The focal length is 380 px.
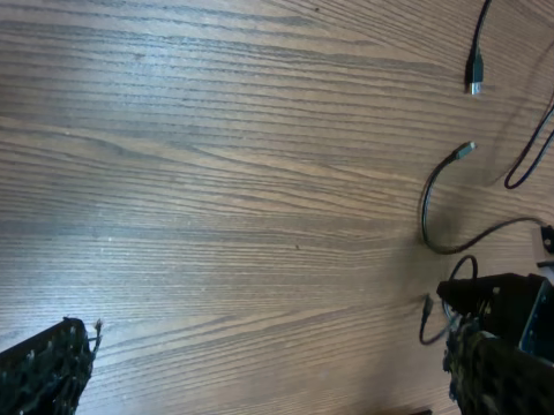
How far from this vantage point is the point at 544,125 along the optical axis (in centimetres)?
49.8

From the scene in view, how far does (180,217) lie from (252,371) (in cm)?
20.3

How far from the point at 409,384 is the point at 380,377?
0.227 ft

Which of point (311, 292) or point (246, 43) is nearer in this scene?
point (246, 43)

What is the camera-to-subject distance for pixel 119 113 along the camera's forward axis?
277mm

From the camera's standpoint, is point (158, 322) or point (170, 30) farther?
point (158, 322)

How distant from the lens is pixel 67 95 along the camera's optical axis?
259 mm

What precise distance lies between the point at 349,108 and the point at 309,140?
0.05m

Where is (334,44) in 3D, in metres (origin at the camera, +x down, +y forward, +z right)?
(-0.145, 0.333, 0.051)

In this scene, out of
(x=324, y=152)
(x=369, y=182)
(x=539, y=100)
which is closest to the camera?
(x=324, y=152)

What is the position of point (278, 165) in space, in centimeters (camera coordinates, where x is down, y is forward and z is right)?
(-3.9, 34.7, 0.1)

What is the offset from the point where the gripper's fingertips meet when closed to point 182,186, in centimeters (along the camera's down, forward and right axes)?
(-5.2, 21.9, -7.7)

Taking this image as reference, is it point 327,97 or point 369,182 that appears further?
point 369,182

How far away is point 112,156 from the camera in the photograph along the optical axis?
28.4 centimetres

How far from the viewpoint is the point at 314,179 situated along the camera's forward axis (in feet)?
1.21

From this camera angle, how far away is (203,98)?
29.9 centimetres

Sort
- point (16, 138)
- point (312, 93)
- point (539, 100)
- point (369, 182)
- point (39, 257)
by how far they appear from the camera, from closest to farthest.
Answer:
point (16, 138) < point (39, 257) < point (312, 93) < point (369, 182) < point (539, 100)

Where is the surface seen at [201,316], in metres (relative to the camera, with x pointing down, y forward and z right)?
(0.106, 0.362, -0.073)

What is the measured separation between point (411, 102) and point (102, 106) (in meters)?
0.29

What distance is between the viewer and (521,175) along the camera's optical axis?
51.1cm

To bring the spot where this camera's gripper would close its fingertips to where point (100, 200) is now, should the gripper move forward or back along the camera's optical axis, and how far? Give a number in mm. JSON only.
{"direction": "forward", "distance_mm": 194}

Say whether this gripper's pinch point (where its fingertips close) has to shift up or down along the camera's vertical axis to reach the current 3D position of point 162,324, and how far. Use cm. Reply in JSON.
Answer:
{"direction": "down", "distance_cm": 7.5}

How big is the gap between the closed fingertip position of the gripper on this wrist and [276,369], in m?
0.36

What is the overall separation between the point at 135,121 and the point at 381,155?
0.801 feet

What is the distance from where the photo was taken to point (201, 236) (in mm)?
336

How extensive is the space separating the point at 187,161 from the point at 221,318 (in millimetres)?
162

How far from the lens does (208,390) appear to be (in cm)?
39.4
